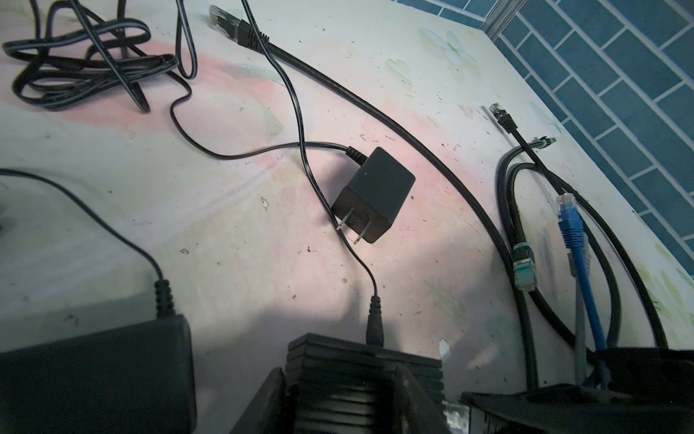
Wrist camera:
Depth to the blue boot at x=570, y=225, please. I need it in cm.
19.8 cm
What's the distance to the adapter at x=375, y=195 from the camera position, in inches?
5.7 in
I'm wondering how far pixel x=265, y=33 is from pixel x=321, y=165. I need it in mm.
137 mm
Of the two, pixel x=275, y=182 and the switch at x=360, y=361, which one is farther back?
pixel x=275, y=182
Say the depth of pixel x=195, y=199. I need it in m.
0.127 m
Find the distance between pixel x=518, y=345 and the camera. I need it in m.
0.178 m
